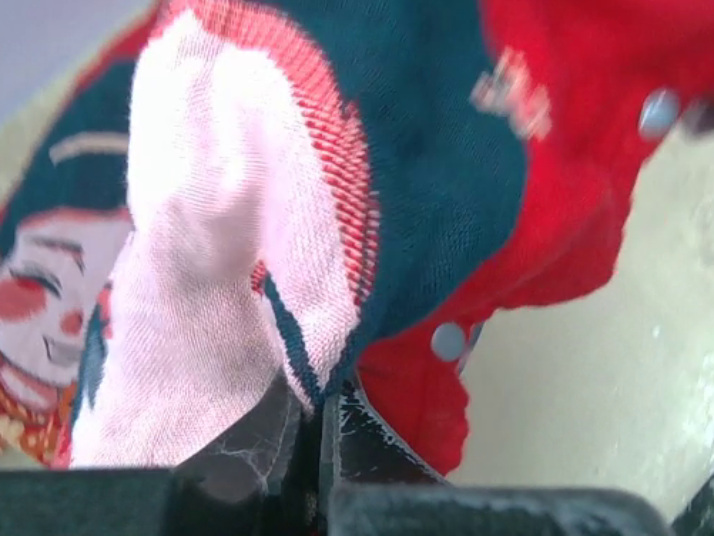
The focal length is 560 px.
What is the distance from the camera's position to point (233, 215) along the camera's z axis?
0.403ft

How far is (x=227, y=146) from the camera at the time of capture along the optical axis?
12.3 centimetres

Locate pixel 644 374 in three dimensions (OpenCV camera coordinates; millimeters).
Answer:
(234, 86, 448)

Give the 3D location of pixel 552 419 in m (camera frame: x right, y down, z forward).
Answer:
(0.158, 0.122, 0.446)

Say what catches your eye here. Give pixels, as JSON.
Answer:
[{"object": "pillowcase", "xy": [432, 143]}]

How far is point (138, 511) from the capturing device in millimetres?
33

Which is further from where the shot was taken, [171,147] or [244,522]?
[171,147]

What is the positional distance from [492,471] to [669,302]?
204mm

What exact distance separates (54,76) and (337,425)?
2.069ft

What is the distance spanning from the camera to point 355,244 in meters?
0.116

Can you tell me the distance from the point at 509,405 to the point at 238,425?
394 mm

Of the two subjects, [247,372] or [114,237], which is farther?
[114,237]

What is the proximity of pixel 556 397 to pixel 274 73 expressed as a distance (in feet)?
1.325

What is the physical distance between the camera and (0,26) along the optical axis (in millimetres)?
519

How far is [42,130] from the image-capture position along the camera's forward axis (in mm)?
568

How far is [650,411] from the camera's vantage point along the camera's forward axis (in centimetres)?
44.0

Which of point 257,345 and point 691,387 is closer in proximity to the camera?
point 257,345

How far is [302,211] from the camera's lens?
11.8 centimetres
